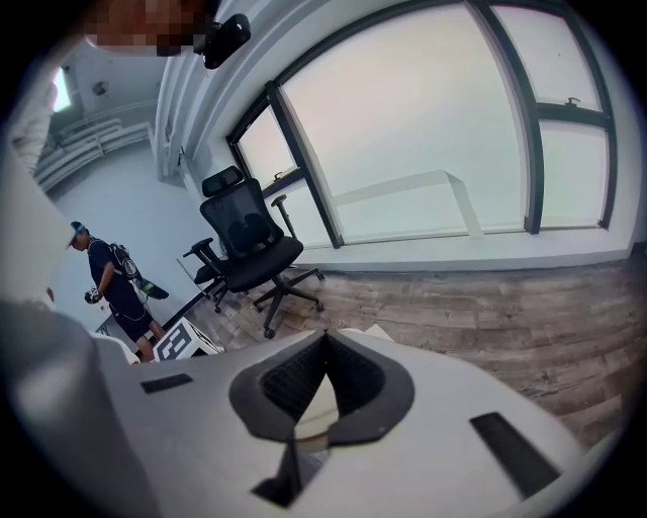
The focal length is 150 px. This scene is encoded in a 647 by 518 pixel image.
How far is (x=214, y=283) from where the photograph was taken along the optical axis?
2.363m

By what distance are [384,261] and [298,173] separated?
112.9 centimetres

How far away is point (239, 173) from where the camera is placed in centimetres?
113.1

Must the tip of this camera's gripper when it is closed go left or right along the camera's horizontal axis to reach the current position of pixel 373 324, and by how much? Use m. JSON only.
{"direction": "right", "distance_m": 0.272}

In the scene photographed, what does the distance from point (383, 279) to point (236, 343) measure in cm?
125.3

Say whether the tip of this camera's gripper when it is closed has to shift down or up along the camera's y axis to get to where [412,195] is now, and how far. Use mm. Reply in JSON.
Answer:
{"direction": "up", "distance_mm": 511}

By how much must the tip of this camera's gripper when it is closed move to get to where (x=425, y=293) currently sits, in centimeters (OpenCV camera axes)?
(59.3, 17.2, 68.1)

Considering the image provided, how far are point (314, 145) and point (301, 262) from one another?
1.166 metres

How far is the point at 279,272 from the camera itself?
870 millimetres

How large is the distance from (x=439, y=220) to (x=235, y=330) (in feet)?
6.399

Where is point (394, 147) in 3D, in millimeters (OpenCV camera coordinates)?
(499, -777, 902)

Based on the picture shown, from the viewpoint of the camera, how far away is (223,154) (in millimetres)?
1506

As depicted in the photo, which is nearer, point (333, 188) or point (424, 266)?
point (424, 266)

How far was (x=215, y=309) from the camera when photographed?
60.90 inches

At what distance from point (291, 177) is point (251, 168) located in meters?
0.741

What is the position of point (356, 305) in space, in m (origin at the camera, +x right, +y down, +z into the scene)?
(0.201, 0.318, 0.943)

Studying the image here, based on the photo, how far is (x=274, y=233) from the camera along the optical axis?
1.256m

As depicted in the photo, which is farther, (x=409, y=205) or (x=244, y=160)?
(x=244, y=160)

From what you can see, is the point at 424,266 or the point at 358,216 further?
the point at 358,216

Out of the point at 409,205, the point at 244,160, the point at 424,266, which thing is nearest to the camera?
the point at 424,266

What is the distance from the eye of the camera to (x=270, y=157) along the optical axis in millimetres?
1459

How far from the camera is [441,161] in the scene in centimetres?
79.2

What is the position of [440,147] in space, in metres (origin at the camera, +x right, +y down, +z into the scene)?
(0.768, -0.724, 0.744)

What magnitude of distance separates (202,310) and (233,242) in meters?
1.506

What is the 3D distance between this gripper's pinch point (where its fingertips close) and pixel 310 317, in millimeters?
969

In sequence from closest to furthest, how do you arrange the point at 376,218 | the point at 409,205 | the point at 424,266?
the point at 424,266, the point at 409,205, the point at 376,218

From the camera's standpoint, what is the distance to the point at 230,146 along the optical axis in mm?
1535
